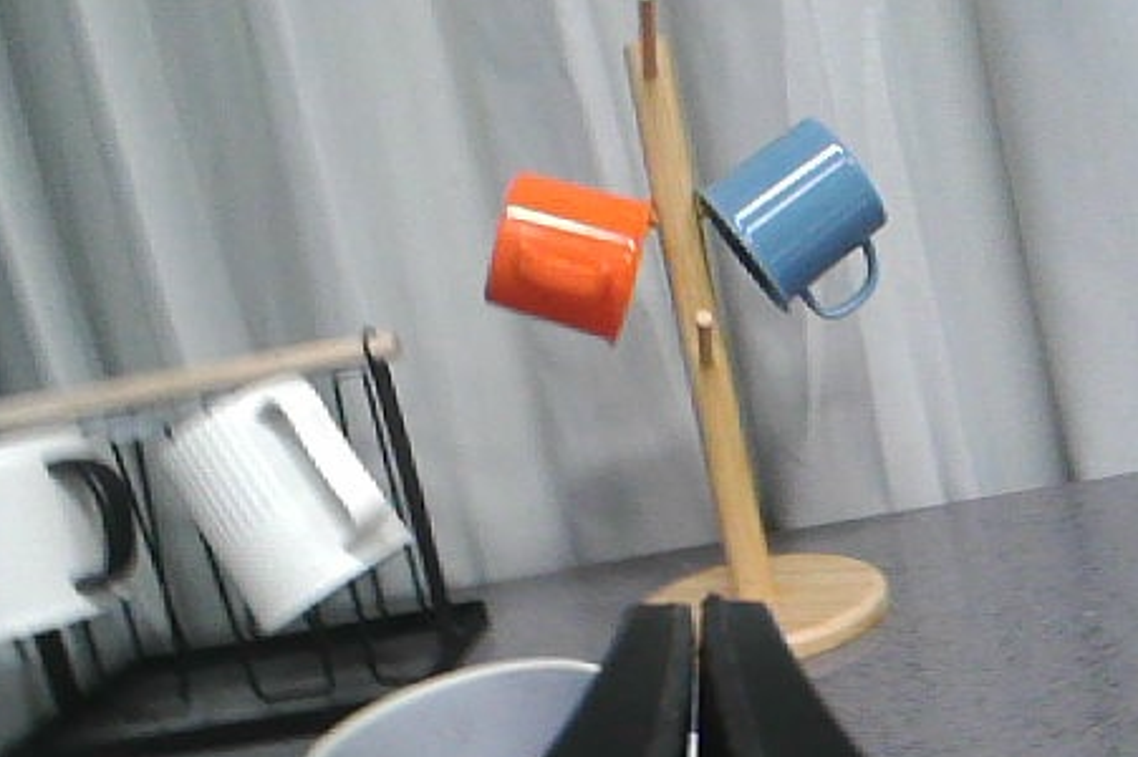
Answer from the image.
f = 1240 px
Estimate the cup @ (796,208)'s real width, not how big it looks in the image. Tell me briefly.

The real-world width of the cup @ (796,208) is close to 7.3 cm.

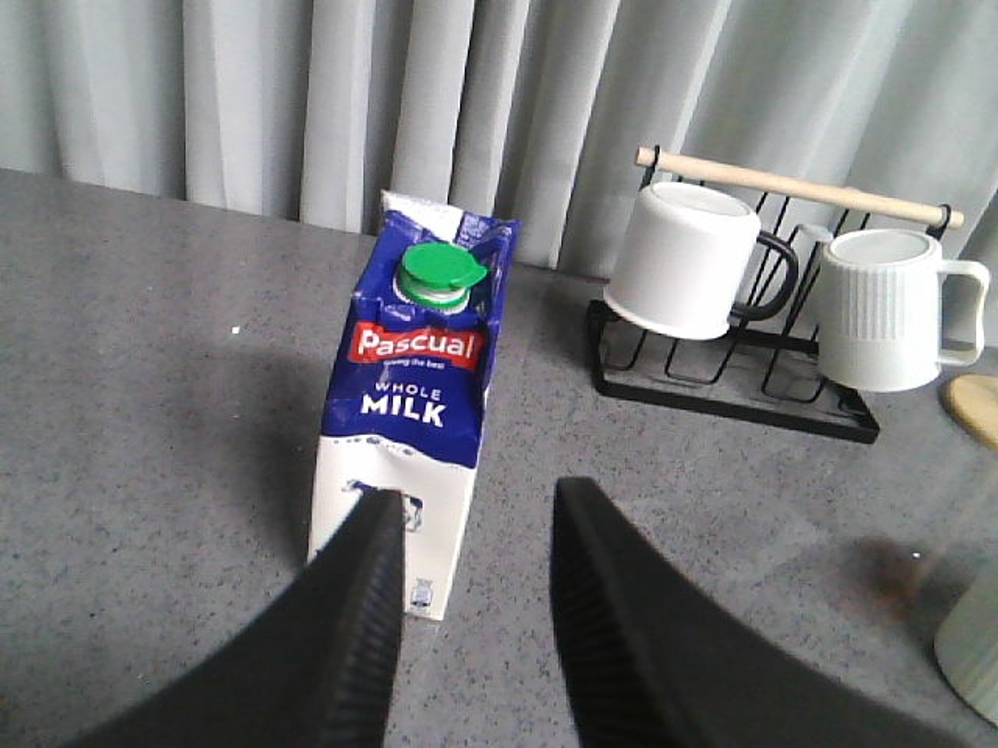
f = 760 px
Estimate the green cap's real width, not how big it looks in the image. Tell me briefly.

The real-world width of the green cap is close to 3.1 cm.

